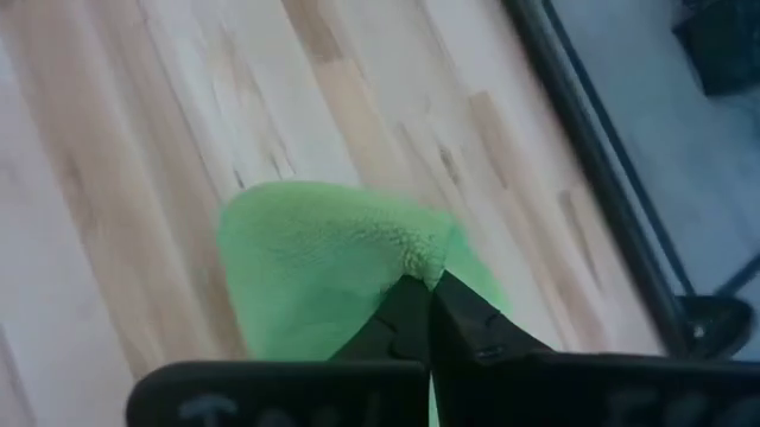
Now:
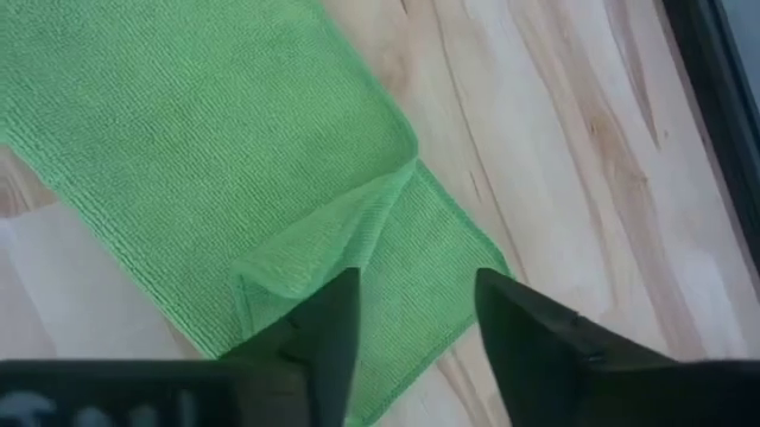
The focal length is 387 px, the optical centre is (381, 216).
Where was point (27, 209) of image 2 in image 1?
hidden
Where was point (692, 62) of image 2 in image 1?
[616, 232]
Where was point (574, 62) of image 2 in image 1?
[541, 238]
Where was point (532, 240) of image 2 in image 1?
hidden
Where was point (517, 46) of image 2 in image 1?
[504, 231]
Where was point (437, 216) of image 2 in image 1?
hidden
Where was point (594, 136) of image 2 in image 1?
[560, 291]
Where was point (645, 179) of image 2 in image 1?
[597, 319]
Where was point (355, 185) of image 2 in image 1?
hidden
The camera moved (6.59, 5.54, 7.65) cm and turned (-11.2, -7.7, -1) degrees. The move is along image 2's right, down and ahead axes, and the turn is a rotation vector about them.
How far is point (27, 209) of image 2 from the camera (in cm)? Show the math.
Match in image 1: hidden, so can't triangulate
Estimated depth: about 16.8 cm
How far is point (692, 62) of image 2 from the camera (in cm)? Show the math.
Match in image 1: (616, 232)
Lens distortion: small
Corrected for the turn = (616, 232) rotated by (11.2, 7.7, 1) degrees = (698, 159)
Shift in y = 159 - 62 = 97 px
Pixels from centre = 159 - 216 = -57 px
Depth = (focal length * move down - pixels from centre * move ahead) / shift = (387 * 5.54 - (-57) * 7.65) / 97 = (2143.98 - (-436.05)) / 97 = 2580.03 / 97 = 26.6 cm
